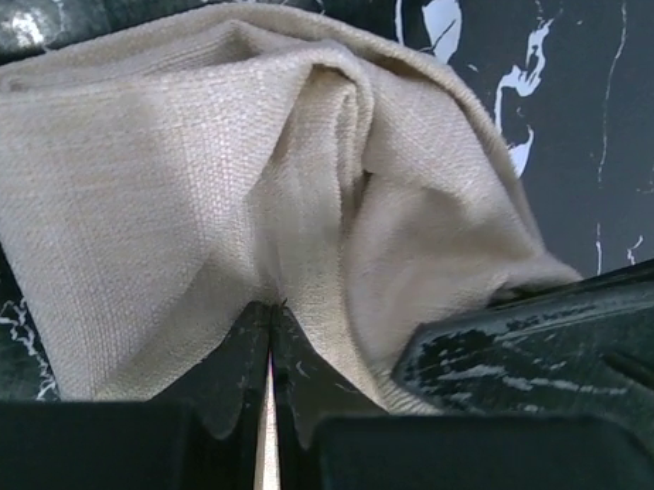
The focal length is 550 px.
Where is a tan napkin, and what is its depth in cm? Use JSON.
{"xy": [183, 169], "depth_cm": 11.0}
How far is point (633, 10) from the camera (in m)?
0.19
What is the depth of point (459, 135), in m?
0.14
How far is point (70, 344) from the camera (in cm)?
12.3
